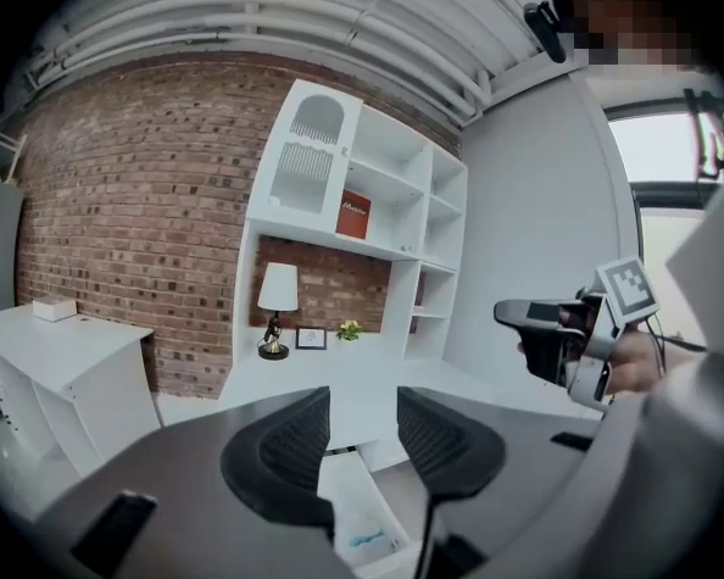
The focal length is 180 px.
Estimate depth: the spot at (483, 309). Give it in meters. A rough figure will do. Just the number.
1.09

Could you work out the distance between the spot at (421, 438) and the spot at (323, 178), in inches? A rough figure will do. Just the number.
29

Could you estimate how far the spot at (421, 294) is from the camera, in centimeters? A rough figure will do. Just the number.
121

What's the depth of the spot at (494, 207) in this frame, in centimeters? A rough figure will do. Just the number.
108

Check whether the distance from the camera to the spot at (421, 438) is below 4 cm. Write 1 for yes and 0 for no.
0

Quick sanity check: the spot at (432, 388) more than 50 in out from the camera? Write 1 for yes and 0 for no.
0

